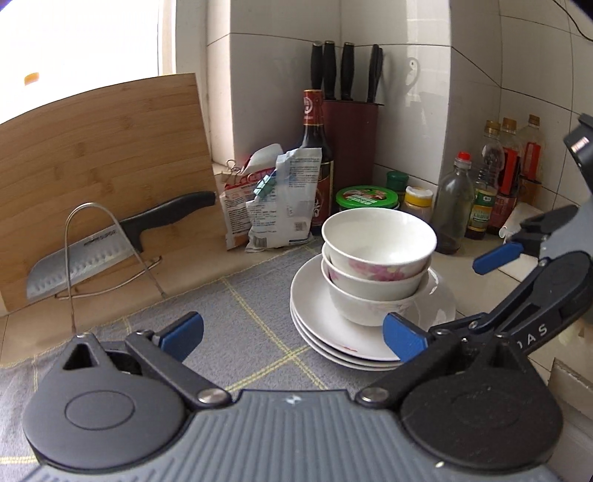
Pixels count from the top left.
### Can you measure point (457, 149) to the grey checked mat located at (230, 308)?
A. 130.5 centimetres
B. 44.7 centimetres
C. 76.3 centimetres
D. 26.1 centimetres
B.

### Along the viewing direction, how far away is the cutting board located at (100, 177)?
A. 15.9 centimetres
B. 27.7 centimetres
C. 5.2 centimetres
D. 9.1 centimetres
B.

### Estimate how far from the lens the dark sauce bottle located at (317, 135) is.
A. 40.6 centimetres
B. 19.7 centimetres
A.

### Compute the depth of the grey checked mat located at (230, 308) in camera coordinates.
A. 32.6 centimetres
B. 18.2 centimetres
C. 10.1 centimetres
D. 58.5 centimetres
A.

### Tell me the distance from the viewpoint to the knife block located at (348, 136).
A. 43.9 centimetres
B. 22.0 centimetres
A.

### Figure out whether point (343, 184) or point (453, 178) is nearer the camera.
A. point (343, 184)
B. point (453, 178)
B.

